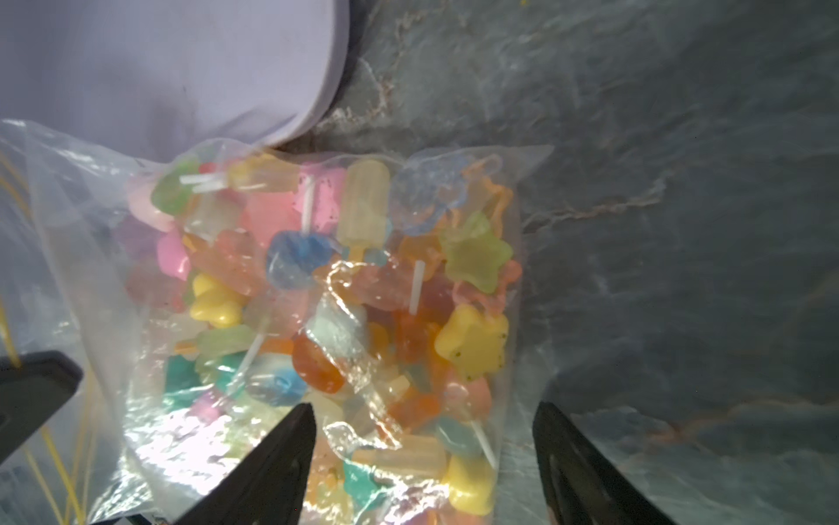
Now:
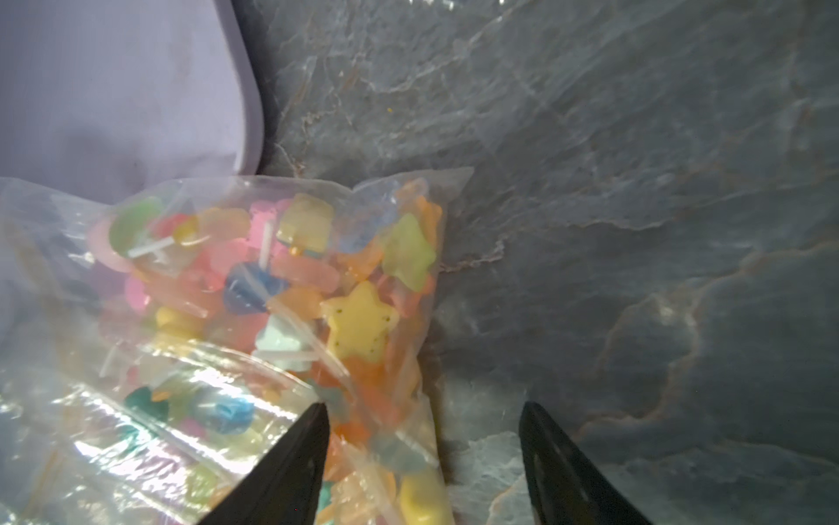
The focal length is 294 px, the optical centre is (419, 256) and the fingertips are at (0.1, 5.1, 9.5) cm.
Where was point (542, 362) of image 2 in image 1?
[692, 331]
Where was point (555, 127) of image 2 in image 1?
[784, 19]
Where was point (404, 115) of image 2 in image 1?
[544, 8]
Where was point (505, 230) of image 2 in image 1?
[671, 165]
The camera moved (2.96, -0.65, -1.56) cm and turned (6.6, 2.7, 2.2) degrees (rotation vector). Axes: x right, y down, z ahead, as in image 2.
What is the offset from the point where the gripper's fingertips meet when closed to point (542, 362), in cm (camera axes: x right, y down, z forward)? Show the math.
Match in image 1: (692, 331)
Lens distortion: small
With the camera's turn undone = (692, 331) rotated by (-6.6, -2.7, -2.2) degrees = (679, 354)
Disparity in x = 679 − 542 = 137 px
Pixels from centre = 679 − 419 = 260 px
Depth = (focal length × move right − pixels from centre × move ahead) / disparity = (294 × 2.96 − 260 × (-1.56)) / 137 = (870.24 − (-405.6)) / 137 = 1275.84 / 137 = 9.3 cm
Right of the camera ≈ 3.9 cm
Down from the camera ≈ 3.1 cm
Offset = (right, down, depth) − fingertips = (3.9, 3.1, 9.3) − (0.1, 5.1, 9.5) = (3.8, -2.0, -0.2) cm
Would the fingertips close on that exact spot? no
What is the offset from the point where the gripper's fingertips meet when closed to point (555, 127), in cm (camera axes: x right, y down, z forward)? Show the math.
Match in image 1: (784, 19)
Lens distortion: small
With the camera's turn undone = (784, 19) rotated by (-6.6, -2.7, -2.2) degrees = (717, 69)
Disparity in x = 717 − 555 = 162 px
Pixels from centre = 717 − 419 = 298 px
Depth = (focal length × move right − pixels from centre × move ahead) / disparity = (294 × 2.96 − 298 × (-1.56)) / 162 = (870.24 − (-464.88)) / 162 = 1335.12 / 162 = 8.2 cm
Right of the camera ≈ 3.8 cm
Down from the camera ≈ -3.4 cm
Offset = (right, down, depth) − fingertips = (3.8, -3.4, 8.2) − (0.1, 5.1, 9.5) = (3.7, -8.5, -1.3) cm
Would the fingertips close on that exact spot? no
